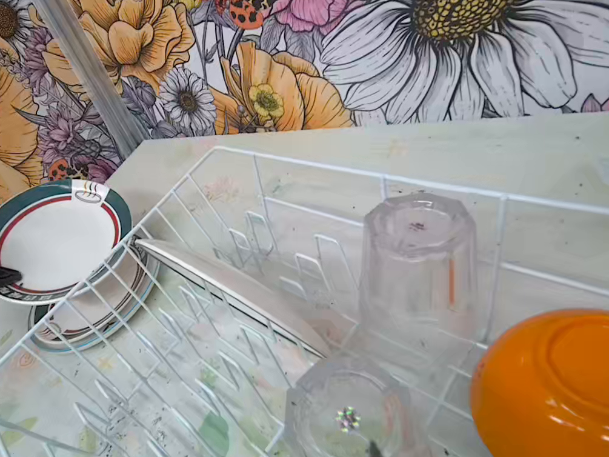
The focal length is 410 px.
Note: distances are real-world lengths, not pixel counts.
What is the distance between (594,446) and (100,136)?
0.849m

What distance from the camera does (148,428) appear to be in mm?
358

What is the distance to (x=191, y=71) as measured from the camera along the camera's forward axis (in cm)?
69.2

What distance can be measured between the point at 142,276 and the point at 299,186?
0.769 feet

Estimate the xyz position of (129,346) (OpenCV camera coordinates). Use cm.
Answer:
(-20.3, 12.8, 43.3)

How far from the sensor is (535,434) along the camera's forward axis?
0.795ft

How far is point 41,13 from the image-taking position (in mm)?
665

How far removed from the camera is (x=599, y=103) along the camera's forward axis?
20.84 inches

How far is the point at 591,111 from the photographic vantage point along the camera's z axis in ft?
1.763

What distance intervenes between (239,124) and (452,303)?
0.531 metres

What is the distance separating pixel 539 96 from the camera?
54.3 centimetres

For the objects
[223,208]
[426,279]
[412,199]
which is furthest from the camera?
[223,208]

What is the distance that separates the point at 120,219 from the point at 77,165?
0.354 meters

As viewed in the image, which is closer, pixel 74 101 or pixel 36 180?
pixel 36 180

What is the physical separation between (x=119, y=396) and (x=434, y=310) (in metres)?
0.309

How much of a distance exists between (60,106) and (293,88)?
453 millimetres

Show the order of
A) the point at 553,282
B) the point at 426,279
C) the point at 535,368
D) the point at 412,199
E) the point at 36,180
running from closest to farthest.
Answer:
1. the point at 535,368
2. the point at 426,279
3. the point at 412,199
4. the point at 553,282
5. the point at 36,180

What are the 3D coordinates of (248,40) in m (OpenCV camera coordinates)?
(-0.090, -0.261, 0.615)

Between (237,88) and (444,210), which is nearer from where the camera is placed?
(444,210)

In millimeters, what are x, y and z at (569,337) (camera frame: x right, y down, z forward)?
(138, 56, 261)

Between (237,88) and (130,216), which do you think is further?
(237,88)

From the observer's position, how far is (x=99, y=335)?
1.419 ft

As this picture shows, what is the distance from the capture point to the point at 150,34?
66.9 cm
